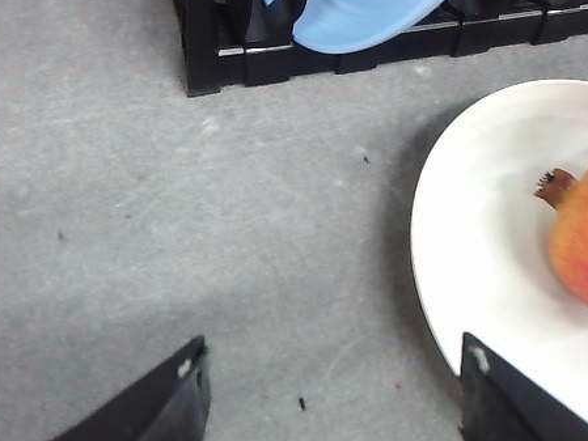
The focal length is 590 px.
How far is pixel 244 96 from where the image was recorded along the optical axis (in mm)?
310

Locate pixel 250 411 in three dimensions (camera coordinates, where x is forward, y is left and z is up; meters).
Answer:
(0.249, 0.018, -0.079)

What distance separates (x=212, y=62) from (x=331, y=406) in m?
0.169

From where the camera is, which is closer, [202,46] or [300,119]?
[202,46]

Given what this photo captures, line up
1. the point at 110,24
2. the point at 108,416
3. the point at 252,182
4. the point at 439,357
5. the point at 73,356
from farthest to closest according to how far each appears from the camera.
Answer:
the point at 110,24 > the point at 252,182 > the point at 439,357 > the point at 73,356 > the point at 108,416

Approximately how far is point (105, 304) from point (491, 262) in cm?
17.9

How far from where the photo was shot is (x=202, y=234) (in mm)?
277

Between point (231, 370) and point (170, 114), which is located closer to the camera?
point (231, 370)

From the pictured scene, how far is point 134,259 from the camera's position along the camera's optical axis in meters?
0.268

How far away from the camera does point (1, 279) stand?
0.843ft

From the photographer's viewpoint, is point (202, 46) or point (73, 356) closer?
point (73, 356)

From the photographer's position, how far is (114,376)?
0.812 feet

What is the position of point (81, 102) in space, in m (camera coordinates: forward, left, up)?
(0.295, 0.102, 0.057)

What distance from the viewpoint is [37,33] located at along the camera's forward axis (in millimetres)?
306

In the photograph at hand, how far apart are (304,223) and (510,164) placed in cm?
11.7

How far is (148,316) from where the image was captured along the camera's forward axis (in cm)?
25.9

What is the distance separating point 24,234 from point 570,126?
0.916ft

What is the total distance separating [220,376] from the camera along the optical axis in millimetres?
253

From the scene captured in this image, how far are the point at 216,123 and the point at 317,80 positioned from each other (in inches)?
2.43

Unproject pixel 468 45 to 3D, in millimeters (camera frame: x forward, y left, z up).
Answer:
(336, -100, 101)

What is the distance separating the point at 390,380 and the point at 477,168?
4.64 inches

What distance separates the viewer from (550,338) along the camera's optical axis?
10.88 inches

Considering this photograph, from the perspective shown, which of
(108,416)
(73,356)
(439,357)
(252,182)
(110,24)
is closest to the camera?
(108,416)
